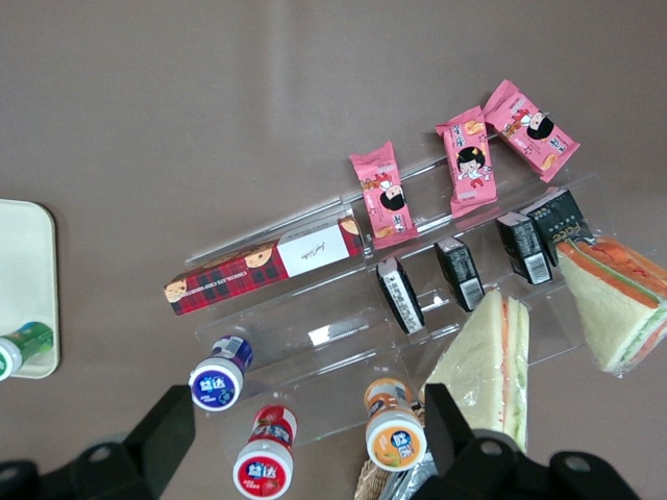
Looking down the gripper's axis, how far ahead of the tips is the sandwich at pixel (x=617, y=286)?
A: 19 centimeters
B: 36 centimeters
A
gripper to the sandwich at pixel (x=617, y=286): go left or go right?
A: left
B: right
B
